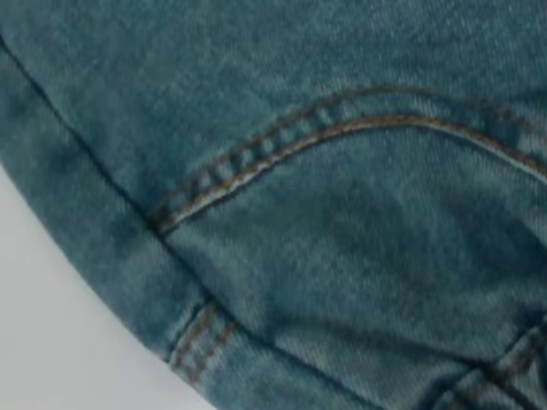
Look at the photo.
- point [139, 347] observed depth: 25 centimeters.
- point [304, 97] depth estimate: 24 centimeters.
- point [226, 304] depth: 24 centimeters.
